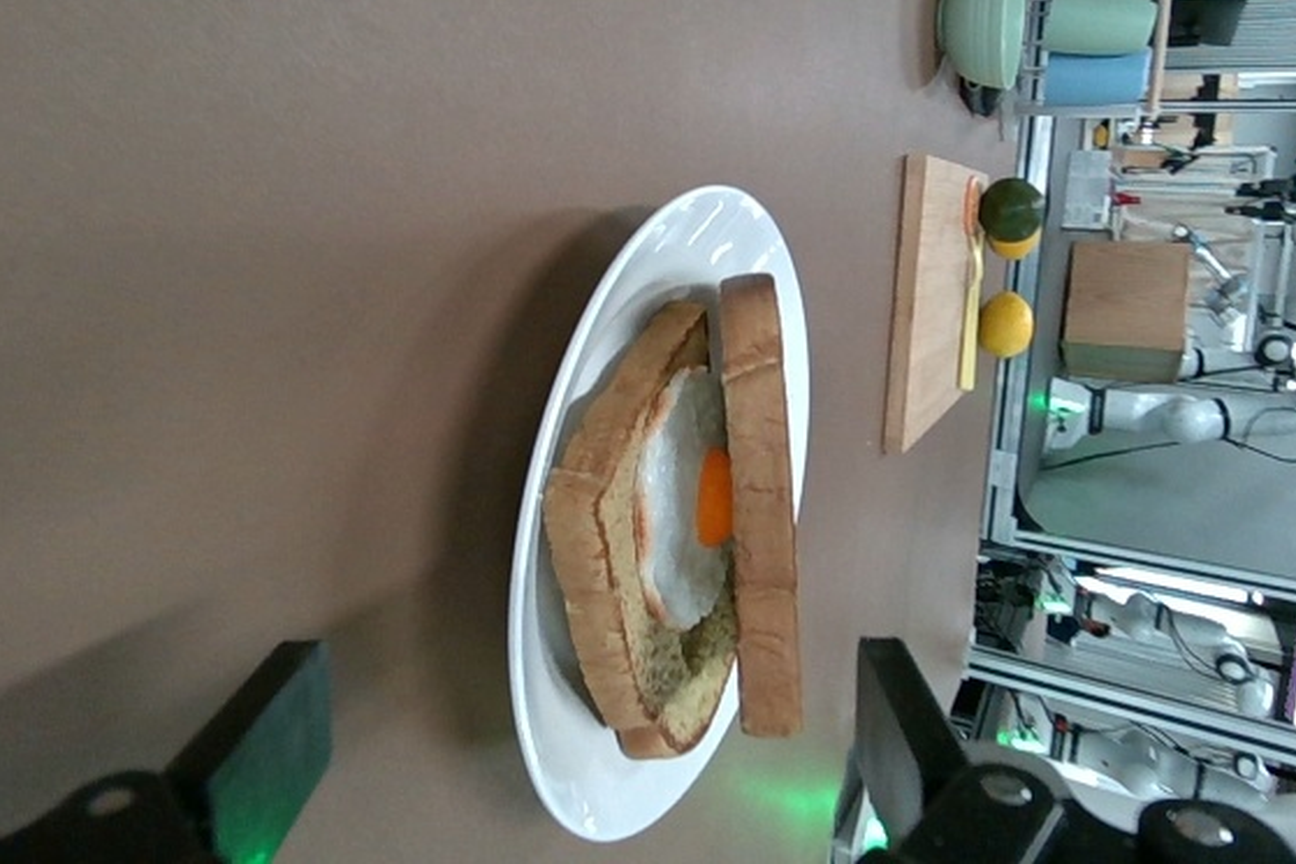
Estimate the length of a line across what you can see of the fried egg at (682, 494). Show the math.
Real span ≈ 8.8 cm
Edges: (682, 371), (682, 628)
Span in pixels = 628 - 371 = 257 px
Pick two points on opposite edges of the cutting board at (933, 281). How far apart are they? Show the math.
Real span ≈ 23.5 cm
Edges: (919, 437), (945, 160)
Span in pixels = sqrt((945 - 919)^2 + (437 - 160)^2) = 278 px
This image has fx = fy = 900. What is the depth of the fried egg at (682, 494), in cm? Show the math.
Distance from the camera = focal length * real span / span in pixels = 900 * 8.8 / 257 = 30.8 cm
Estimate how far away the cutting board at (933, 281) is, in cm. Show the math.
Distance from the camera = focal length * real span / span in pixels = 900 * 23.5 / 278 = 76.1 cm
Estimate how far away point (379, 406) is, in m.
0.221
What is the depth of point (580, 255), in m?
0.296
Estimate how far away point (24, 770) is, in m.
0.154
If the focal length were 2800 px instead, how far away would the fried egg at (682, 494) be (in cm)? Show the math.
Distance from the camera = focal length * real span / span in pixels = 2800 * 8.8 / 257 = 95.9 cm
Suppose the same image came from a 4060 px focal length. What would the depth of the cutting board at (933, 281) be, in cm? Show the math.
Distance from the camera = focal length * real span / span in pixels = 4060 * 23.5 / 278 = 343.2 cm
